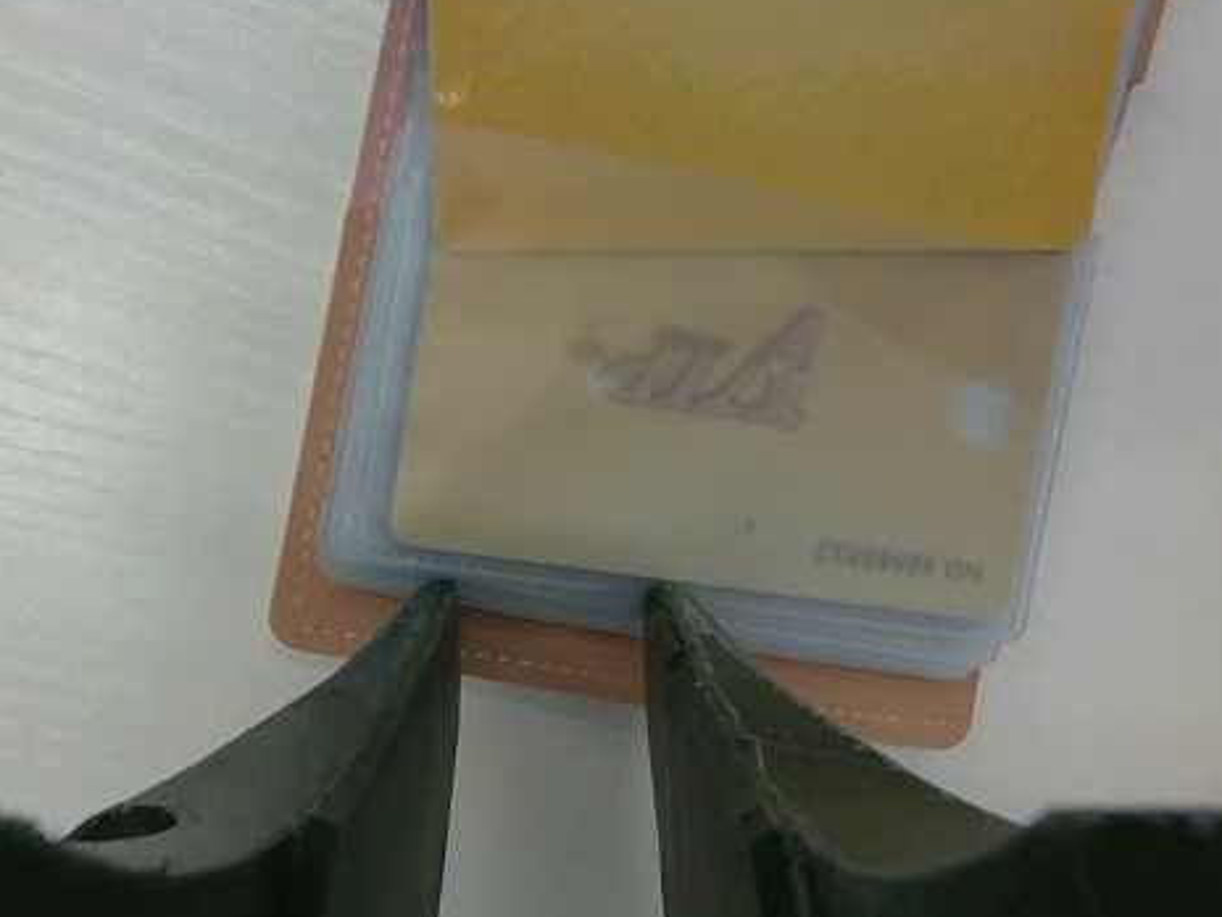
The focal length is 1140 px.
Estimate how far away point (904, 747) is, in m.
0.177
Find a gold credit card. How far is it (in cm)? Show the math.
Pixel: (749, 420)
Endpoints: (417, 358), (1044, 440)
Apparent size = √((1044 - 417)² + (440 - 358)²) = 632 px
Real size ≈ 8.4 cm
Distance from the camera = focal length · real size / apparent size = 1140 · 8.4 / 632 = 15.2 cm
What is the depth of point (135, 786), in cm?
15.1
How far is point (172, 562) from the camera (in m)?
0.147
